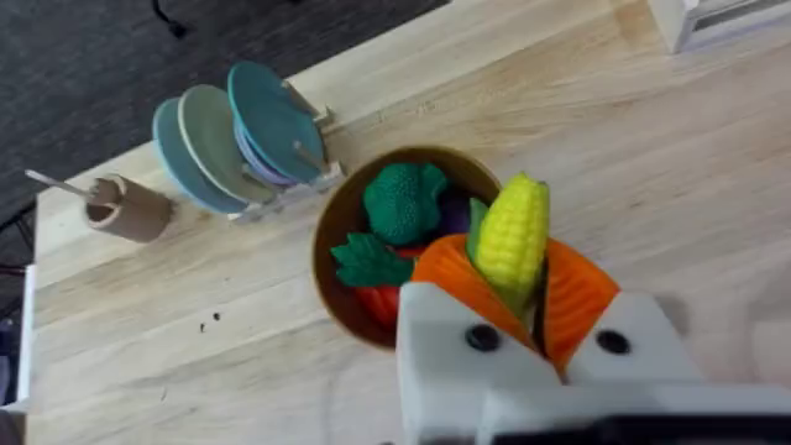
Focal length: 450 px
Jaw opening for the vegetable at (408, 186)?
49 millimeters
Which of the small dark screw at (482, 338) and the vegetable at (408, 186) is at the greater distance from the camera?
the vegetable
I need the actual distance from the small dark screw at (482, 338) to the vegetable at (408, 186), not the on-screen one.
187 millimeters
